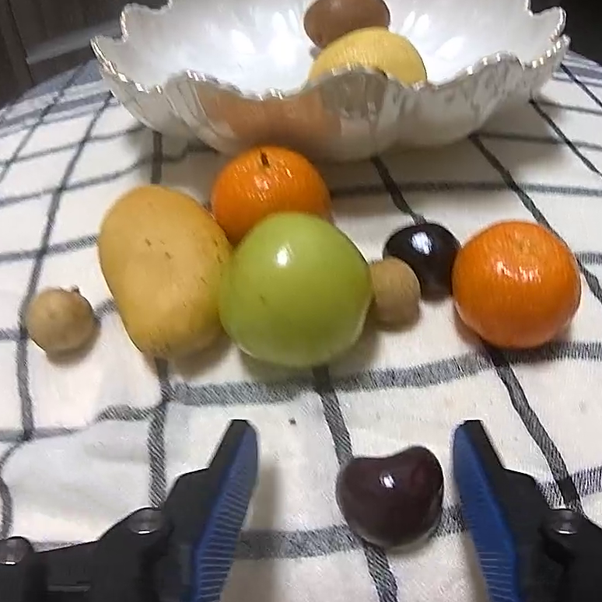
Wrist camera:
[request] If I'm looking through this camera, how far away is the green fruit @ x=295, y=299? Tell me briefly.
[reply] It's roughly 13.1 cm from the lens.
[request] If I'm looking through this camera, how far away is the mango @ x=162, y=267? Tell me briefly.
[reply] It's roughly 15.1 cm from the lens.
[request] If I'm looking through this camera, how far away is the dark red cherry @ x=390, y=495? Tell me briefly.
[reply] It's roughly 11.1 cm from the lens.
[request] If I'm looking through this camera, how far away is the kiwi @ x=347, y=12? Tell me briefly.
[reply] It's roughly 28.5 cm from the lens.
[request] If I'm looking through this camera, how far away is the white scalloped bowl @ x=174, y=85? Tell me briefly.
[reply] It's roughly 16.7 cm from the lens.
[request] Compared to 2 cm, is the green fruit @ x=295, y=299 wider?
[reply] Yes.
